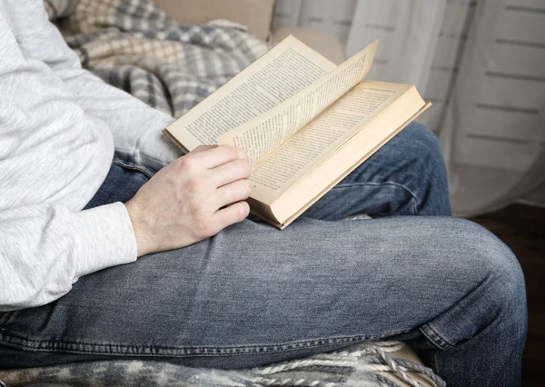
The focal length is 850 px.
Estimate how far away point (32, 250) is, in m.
0.69
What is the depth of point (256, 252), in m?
0.74
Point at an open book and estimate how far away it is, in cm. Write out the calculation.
Location: (299, 124)
Edges: (183, 149), (430, 104)
Apparent size = √((430 − 183)² + (149 − 104)²) = 251 px
Real size ≈ 24.0 cm
Distance = focal length × real size ÷ apparent size = 850 × 24.0 ÷ 251 = 81.3 cm
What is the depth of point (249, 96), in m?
0.88
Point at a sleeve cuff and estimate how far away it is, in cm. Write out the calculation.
Location: (104, 239)
Edges: (76, 279), (122, 203)
Apparent size = √((122 − 76)² + (279 − 203)²) = 89 px
Real size ≈ 7.5 cm
Distance = focal length × real size ÷ apparent size = 850 × 7.5 ÷ 89 = 71.6 cm
